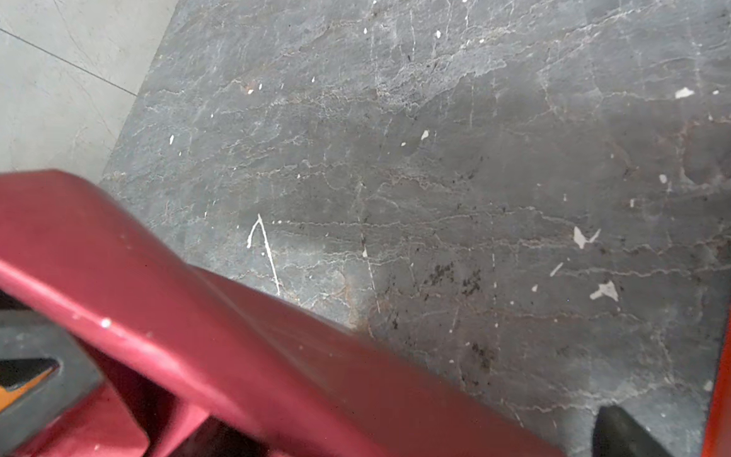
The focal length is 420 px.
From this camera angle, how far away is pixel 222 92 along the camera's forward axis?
0.440 meters

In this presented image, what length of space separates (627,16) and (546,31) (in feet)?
0.137

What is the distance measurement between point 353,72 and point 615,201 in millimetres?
211

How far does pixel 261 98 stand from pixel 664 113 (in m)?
0.323

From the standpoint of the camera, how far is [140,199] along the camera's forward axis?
0.489 metres

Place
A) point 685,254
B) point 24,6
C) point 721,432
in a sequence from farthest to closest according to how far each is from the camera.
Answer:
point 24,6, point 685,254, point 721,432

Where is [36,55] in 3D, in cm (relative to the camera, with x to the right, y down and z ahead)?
(-41.0, -20.9, 58.0)

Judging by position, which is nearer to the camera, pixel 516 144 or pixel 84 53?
pixel 516 144

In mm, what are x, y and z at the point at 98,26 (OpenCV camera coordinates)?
(-360, -264, 613)

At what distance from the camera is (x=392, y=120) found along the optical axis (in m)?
0.279

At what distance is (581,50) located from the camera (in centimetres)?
20.2

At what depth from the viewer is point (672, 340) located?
0.507ft

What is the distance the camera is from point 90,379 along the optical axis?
144 mm

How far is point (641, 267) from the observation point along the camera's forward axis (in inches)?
6.54

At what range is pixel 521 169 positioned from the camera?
0.210 m

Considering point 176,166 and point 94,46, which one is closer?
point 176,166

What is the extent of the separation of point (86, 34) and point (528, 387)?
688 mm

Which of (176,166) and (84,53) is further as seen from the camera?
(84,53)

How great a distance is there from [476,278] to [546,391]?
0.188ft

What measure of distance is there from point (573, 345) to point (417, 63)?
0.189 metres

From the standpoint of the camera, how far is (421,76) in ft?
0.889

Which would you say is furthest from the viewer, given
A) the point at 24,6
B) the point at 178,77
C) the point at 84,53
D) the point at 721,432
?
the point at 84,53

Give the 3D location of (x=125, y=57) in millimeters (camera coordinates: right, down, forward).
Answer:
(-339, -235, 642)
